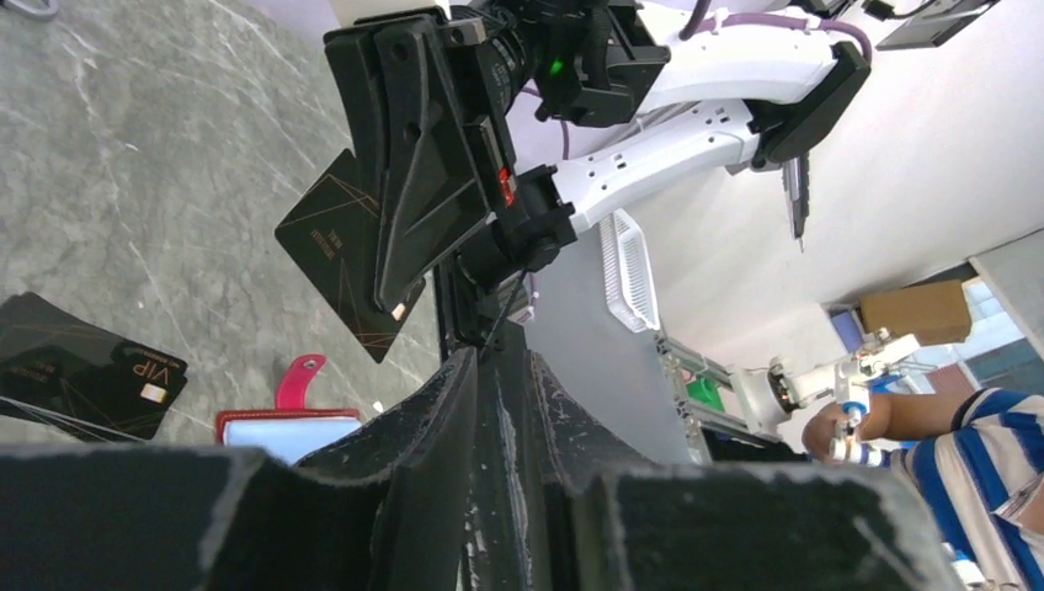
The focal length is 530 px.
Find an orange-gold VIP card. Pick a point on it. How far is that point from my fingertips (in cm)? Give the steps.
Where the fingertips would meet: at (498, 361), depth ≈ 14.9 cm
Orange-gold VIP card: at (89, 382), depth ≈ 29.0 cm
Ahead = object depth - fingertip depth = 29.0 - 14.9 = 14.1 cm
Right of the fingertips ≈ -23.2 cm
Down from the fingertips ≈ 2.9 cm
Distance = √(ahead² + right² + down²) = √(14.1² + (-23.2)² + 2.9²) = 27.3 cm
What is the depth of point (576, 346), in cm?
73.2
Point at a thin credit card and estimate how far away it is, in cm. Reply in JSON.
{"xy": [328, 230], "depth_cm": 23.4}
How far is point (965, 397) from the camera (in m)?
1.07
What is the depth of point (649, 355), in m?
0.91
